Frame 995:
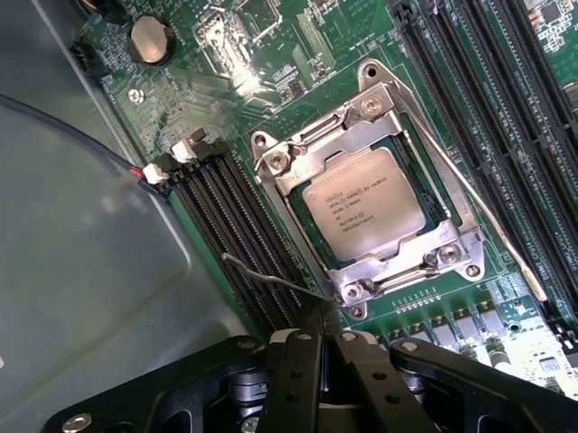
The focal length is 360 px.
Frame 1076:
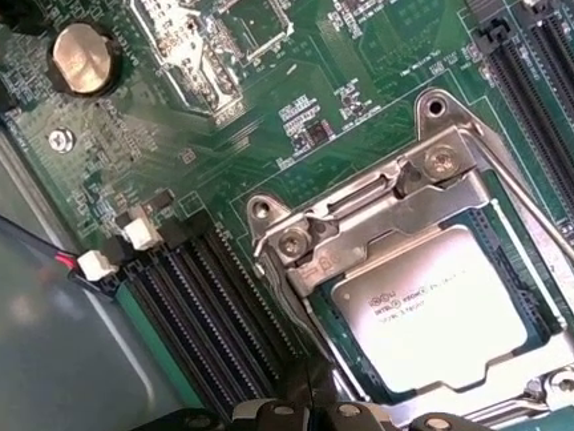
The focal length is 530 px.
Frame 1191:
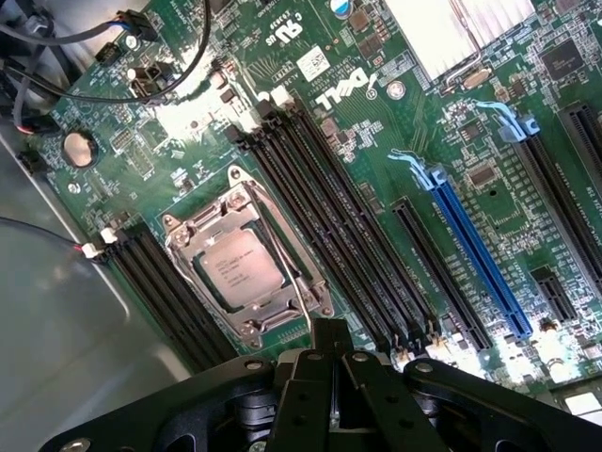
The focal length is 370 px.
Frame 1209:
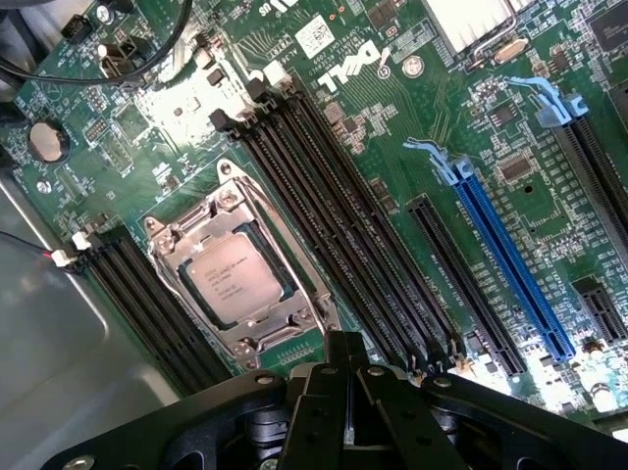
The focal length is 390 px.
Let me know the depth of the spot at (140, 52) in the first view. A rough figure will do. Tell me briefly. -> Approximately 167 mm.
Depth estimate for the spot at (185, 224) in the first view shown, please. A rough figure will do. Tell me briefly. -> Estimated at 190 mm.
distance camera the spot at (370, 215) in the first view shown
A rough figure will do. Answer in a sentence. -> I'd say 153 mm.
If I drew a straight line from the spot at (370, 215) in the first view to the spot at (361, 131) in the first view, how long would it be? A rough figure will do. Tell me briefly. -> Close to 36 mm.
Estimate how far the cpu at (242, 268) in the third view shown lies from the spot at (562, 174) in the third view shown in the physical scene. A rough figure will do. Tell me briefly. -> Roughly 167 mm.
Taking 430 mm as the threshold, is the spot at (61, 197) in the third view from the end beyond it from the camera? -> Nope.
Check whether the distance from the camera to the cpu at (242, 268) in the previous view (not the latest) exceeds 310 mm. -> Nope.
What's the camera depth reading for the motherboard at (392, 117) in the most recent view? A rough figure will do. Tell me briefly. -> Maybe 160 mm.
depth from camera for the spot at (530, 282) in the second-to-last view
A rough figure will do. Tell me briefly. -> Depth: 185 mm.
